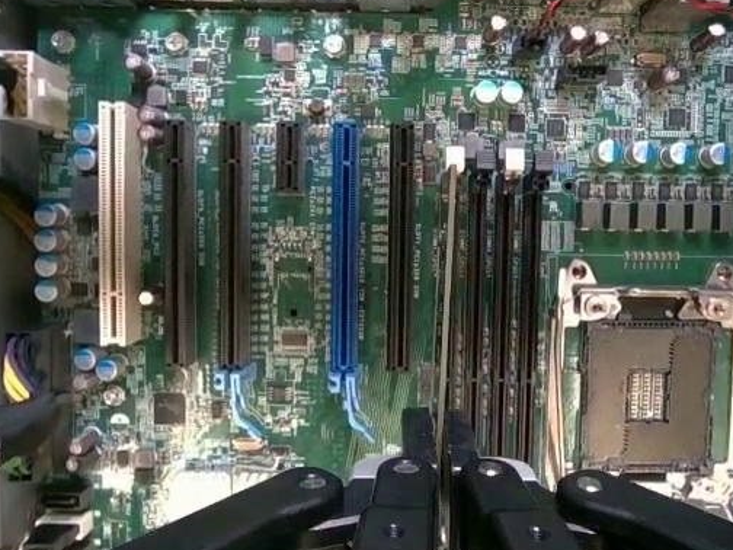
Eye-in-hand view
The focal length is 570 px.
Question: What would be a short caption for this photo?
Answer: Black gripper working over a green motherboard

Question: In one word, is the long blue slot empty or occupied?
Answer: Empty

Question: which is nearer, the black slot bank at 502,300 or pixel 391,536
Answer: pixel 391,536

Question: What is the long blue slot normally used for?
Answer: It is used to plug an expansion card, such as a graphics card, into a computer.

